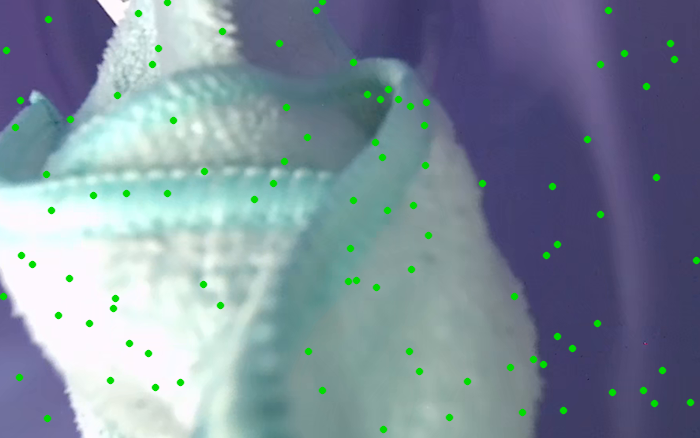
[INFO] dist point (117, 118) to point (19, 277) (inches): 0.8
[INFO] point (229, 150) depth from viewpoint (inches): 2.3
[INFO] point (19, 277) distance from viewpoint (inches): 2.4
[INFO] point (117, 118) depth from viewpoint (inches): 2.3
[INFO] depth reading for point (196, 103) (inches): 2.3
